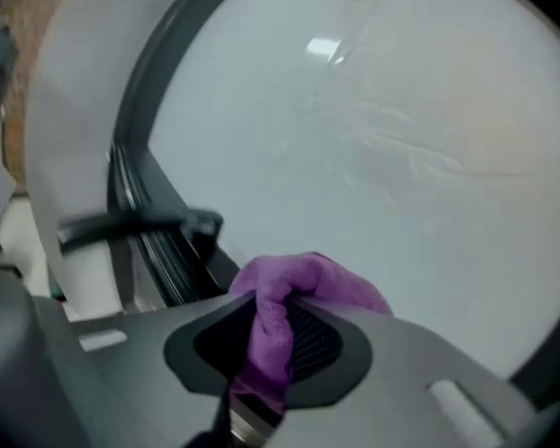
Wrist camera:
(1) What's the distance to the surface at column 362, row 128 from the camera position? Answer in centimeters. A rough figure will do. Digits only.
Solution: 12
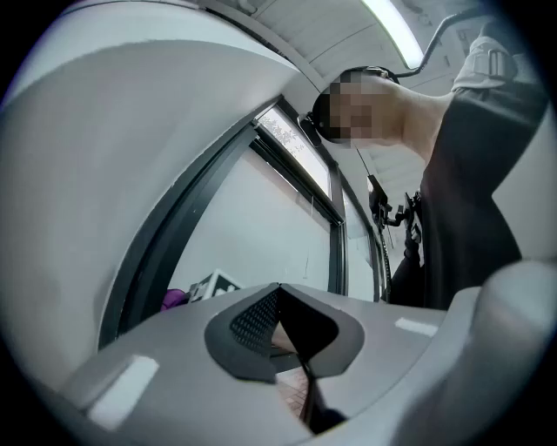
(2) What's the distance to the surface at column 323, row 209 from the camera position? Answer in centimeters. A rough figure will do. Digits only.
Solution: 84
